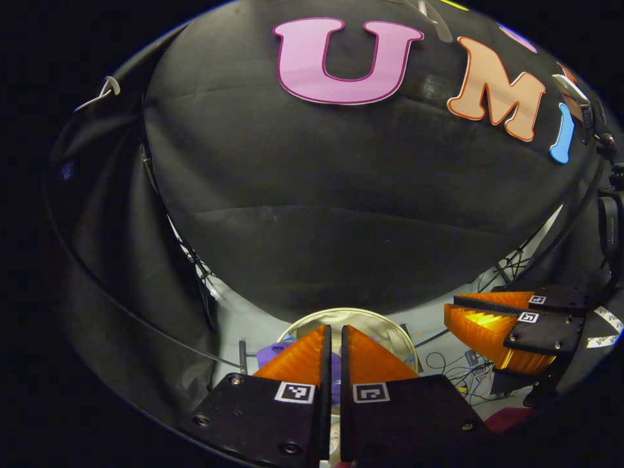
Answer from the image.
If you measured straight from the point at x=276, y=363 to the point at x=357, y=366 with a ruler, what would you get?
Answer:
approx 1.8 inches
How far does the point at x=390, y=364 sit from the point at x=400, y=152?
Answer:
About 17.0 inches.
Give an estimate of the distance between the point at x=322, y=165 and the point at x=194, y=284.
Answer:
Around 22.9 inches, point to point.
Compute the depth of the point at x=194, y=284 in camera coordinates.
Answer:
That's 23.8 inches.
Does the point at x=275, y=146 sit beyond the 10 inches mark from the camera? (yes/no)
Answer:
Yes.
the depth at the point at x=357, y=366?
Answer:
That's 3.3 inches.
